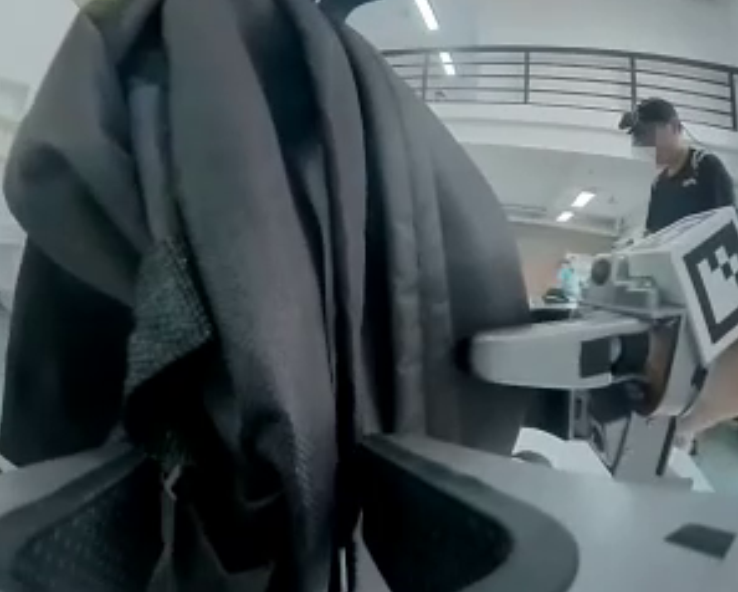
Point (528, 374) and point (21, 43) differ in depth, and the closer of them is point (528, 374).
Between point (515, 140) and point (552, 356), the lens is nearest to point (552, 356).
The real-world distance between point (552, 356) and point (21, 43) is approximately 369.7 cm.
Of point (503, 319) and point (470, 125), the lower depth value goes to point (503, 319).
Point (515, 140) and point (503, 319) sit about 435.0 cm from each other.
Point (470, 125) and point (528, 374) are 441.2 cm apart.
